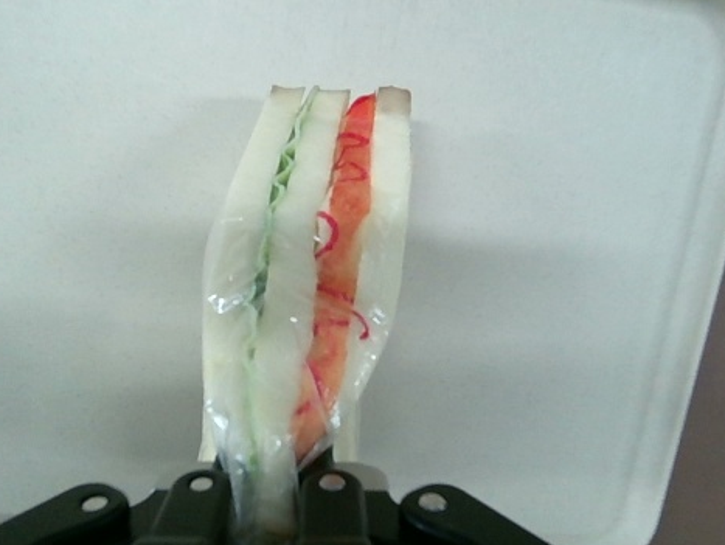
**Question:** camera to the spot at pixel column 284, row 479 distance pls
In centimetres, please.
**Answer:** Around 12.3 centimetres.

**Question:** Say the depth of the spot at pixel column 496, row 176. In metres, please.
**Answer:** Approximately 0.248 metres.

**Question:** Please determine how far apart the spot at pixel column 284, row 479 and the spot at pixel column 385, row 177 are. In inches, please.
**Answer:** Around 3.1 inches, point to point.

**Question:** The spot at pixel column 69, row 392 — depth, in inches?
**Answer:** Approximately 9.5 inches.

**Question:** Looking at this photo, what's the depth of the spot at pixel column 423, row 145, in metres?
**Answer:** It's about 0.239 metres away.

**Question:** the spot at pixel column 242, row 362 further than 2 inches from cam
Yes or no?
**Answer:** yes

